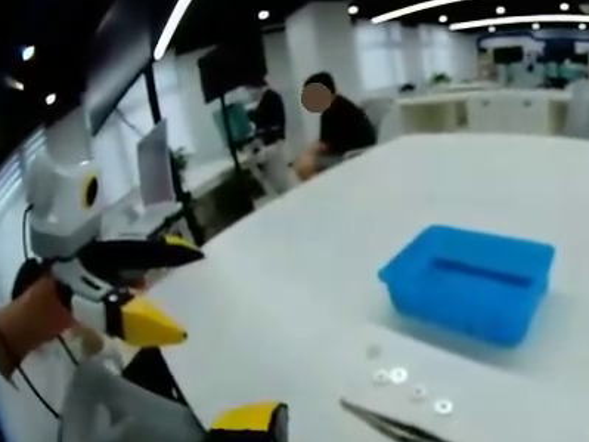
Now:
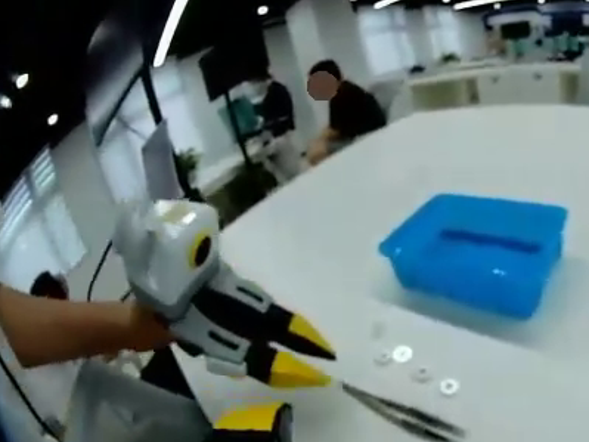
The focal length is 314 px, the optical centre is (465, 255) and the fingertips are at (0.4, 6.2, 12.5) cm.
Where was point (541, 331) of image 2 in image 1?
[528, 358]
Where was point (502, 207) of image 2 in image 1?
[494, 242]
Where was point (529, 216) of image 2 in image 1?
[519, 252]
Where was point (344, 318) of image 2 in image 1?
[341, 339]
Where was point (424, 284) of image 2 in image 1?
[418, 311]
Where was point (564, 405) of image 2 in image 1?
[549, 423]
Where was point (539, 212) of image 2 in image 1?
[529, 248]
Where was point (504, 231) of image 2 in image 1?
[495, 264]
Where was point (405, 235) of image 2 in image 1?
[401, 264]
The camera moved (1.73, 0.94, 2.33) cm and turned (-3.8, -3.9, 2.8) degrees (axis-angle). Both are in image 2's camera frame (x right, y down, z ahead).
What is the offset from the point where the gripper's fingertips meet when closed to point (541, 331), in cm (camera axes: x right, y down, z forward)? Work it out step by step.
Match in image 1: (528, 358)
Lens distortion: small
Without the rotation = (528, 358) rotated by (3.8, 3.9, -2.8) degrees = (554, 333)
Parallax in x = 554 − 541 = 13 px
Pixels from centre = 554 − 465 = 89 px
Depth = (focal length × move right − pixels from centre × move ahead) / parallax = (314 × 1.73 − 89 × 2.33) / 13 = (543.22 − 207.37) / 13 = 335.85 / 13 = 25.8 cm
Right of the camera ≈ 6.5 cm
Down from the camera ≈ 6.5 cm
Offset = (right, down, depth) − fingertips = (6.5, 6.5, 25.8) − (0.4, 6.2, 12.5) = (6.1, 0.3, 13.3) cm
Is that point where the fingertips would close? no
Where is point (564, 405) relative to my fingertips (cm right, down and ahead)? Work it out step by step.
Match in image 1: (549, 423)
Lens distortion: too large to triangulate
Depth ≈ 20.5 cm
Right of the camera ≈ 7.3 cm
Down from the camera ≈ 11.1 cm
Offset = (right, down, depth) − fingertips = (7.3, 11.1, 20.5) − (0.4, 6.2, 12.5) = (6.9, 4.9, 8.0) cm
Is that point where the fingertips would close? no
